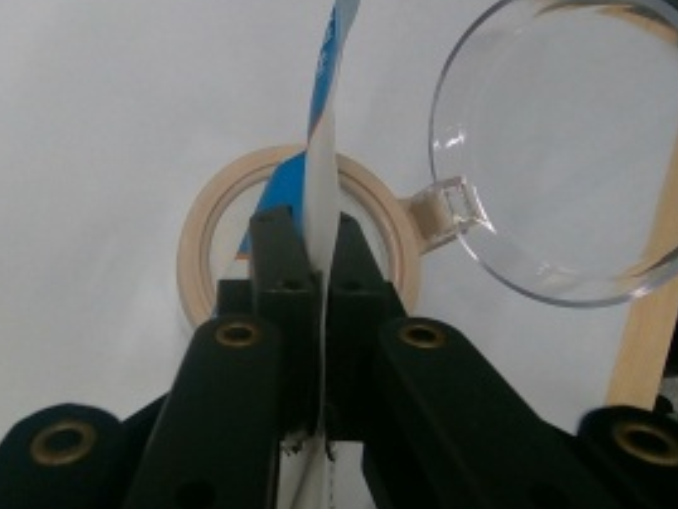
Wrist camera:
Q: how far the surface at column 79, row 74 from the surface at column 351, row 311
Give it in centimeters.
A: 23.9 centimeters
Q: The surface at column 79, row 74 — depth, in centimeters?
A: 26.0 centimeters
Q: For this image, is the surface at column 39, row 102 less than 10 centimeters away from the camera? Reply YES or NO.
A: NO
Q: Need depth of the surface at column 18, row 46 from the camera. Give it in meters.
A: 0.254 meters
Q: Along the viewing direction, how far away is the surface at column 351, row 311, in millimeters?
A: 86 millimeters
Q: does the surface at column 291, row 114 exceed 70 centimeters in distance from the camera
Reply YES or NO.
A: NO
